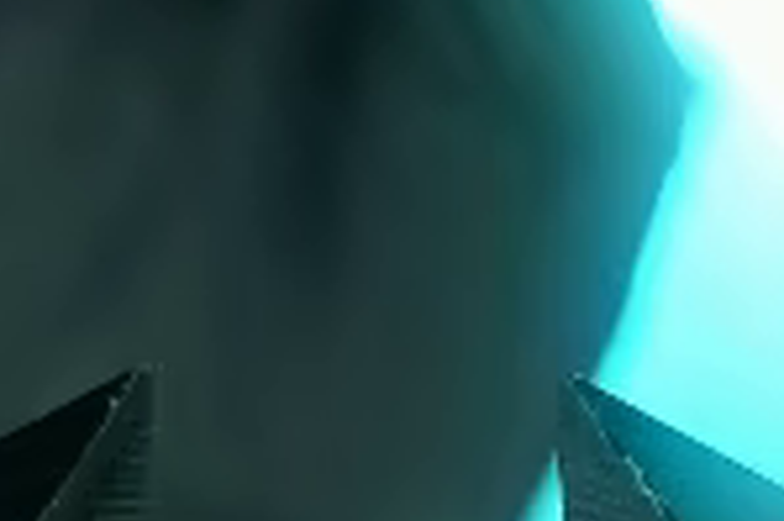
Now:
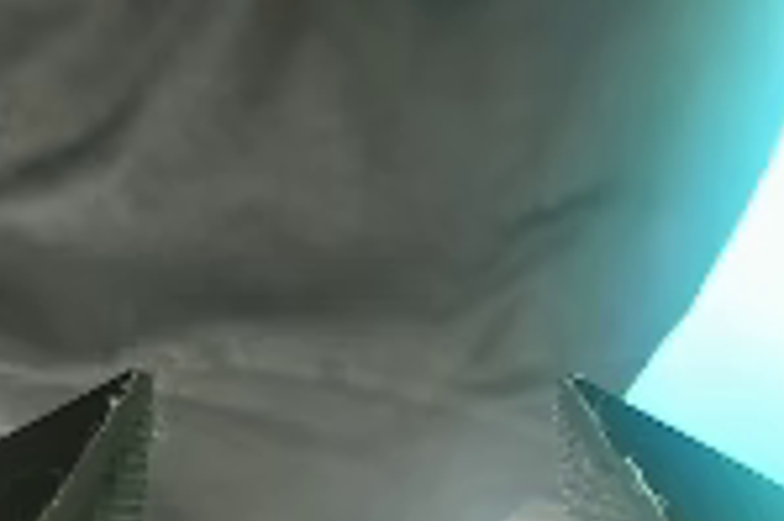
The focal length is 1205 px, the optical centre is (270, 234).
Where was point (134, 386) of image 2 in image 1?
on the gripper
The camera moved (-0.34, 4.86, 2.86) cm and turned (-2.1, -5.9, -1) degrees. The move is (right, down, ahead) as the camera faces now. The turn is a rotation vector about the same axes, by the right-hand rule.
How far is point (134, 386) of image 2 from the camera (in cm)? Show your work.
Same point in image 1: it moves with the camera, so can't triangulate
Depth by eye ≈ 16.1 cm
